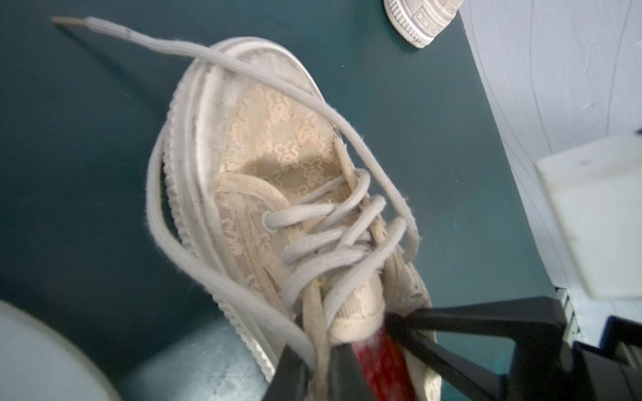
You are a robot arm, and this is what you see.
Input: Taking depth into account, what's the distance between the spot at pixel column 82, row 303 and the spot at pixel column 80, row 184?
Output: 48 mm
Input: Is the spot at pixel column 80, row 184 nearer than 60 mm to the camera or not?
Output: No
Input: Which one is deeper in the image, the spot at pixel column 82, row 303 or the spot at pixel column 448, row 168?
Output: The spot at pixel column 448, row 168
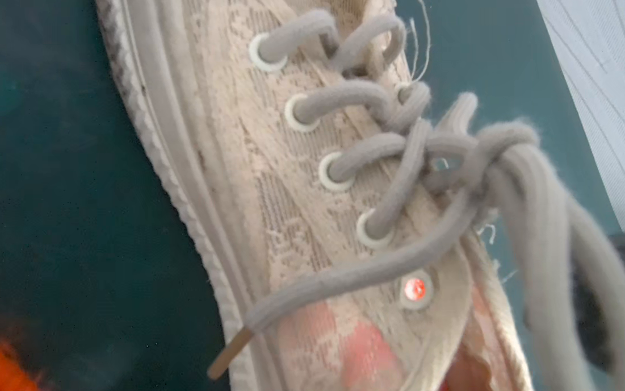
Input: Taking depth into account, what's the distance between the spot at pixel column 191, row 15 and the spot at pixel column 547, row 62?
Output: 319 mm
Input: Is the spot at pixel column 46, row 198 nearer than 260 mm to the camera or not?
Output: Yes
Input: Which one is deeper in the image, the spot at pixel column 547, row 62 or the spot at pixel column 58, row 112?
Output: The spot at pixel column 547, row 62
